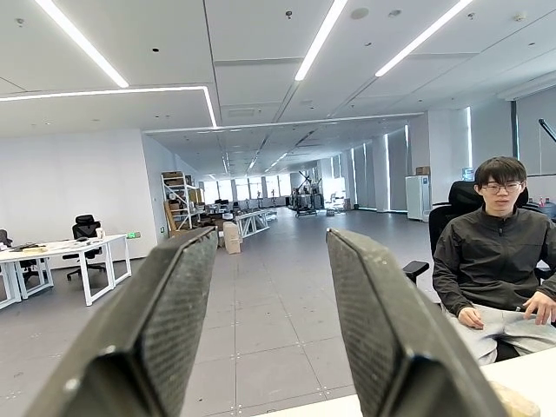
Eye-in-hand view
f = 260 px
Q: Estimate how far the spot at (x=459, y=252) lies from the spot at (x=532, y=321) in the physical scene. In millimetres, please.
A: 360
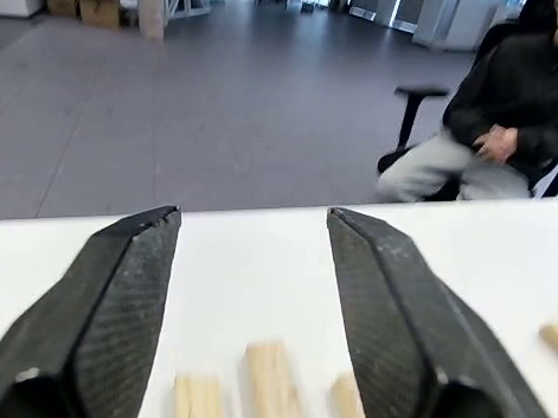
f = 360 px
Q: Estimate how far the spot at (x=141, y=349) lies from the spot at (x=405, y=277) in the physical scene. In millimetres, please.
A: 53
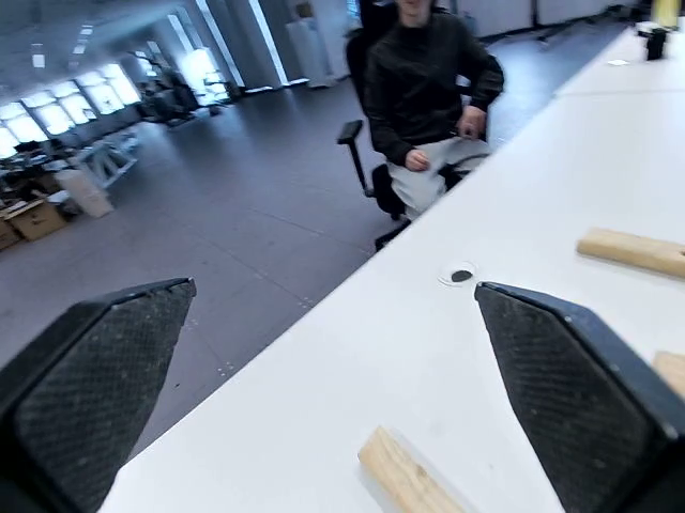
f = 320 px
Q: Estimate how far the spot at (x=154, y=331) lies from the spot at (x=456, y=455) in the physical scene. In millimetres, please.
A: 292
